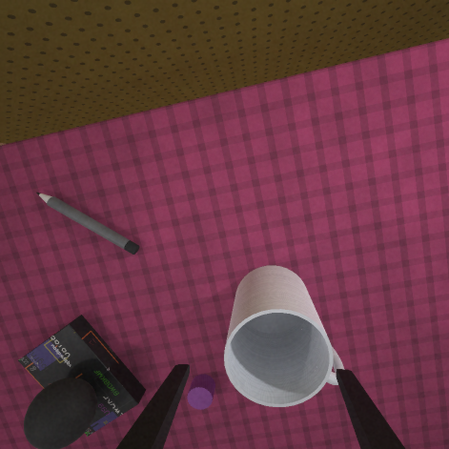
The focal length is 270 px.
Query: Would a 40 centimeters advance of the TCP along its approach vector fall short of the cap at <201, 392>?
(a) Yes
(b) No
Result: b
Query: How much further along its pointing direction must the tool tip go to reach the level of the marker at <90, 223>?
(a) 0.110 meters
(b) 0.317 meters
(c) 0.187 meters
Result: c
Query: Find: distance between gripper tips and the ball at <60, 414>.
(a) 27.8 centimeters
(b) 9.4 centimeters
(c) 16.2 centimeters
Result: a
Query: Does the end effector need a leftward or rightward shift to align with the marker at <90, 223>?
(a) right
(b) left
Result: b
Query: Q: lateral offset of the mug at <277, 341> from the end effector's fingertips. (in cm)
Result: 1.9 centimeters to the right
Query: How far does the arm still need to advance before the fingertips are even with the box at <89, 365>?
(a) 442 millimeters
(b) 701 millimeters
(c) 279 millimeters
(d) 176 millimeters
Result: d
